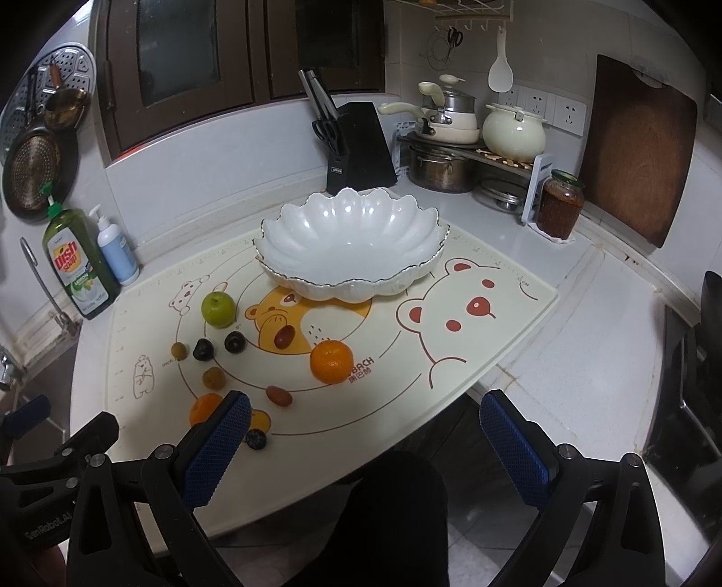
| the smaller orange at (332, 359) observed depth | 27.4 centimetres |
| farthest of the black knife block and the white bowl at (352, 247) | The black knife block |
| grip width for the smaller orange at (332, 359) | 4.5 centimetres |
